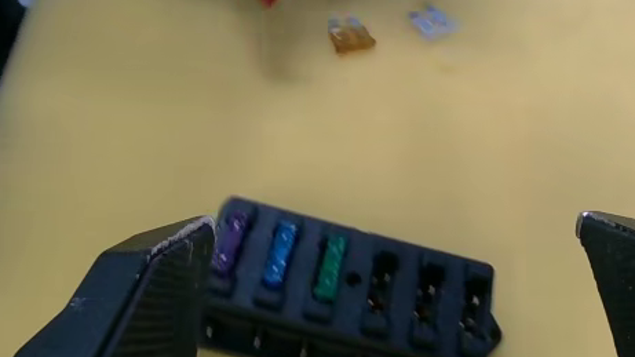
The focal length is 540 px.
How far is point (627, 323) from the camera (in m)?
0.09
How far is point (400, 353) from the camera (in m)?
0.16
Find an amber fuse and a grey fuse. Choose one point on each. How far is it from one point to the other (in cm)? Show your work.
Amber fuse: at (350, 35), depth ≈ 24.1 cm
Grey fuse: at (431, 21), depth ≈ 25.8 cm
Offset across the image ≈ 4.1 cm
Depth offset = 25.8 - 24.1 = 1.7 cm
Total distance = sqrt(offset across the image^2 + depth offset^2) = sqrt(4.1^2 + 1.7^2) = 4.4 cm
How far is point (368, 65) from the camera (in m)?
0.24
